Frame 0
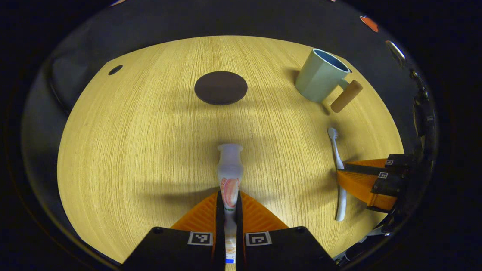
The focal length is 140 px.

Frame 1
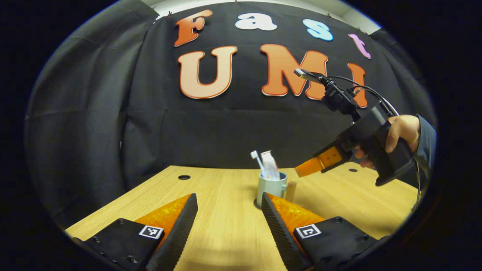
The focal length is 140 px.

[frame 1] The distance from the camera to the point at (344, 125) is 64.6cm.
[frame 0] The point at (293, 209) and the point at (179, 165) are 16.9cm apart.
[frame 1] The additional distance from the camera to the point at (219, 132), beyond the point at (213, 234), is 43.2cm.
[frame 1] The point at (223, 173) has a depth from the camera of 66.0cm.
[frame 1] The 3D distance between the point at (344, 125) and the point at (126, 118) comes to 117.5cm.
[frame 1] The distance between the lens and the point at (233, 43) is 60.5cm.
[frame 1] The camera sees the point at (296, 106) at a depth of 64.4cm.
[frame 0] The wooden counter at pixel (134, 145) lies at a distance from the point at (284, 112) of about 24.3cm.
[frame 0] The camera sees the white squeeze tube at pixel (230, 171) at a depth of 13.1cm.
